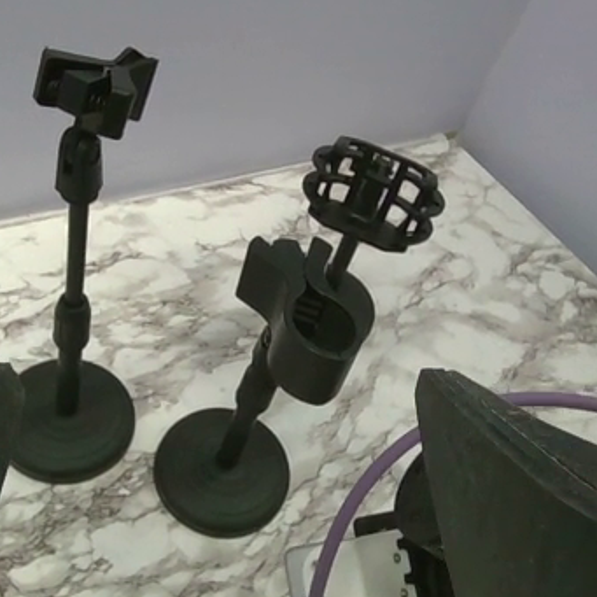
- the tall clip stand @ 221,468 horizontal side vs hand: Left.
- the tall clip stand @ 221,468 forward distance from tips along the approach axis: 0.165 m.
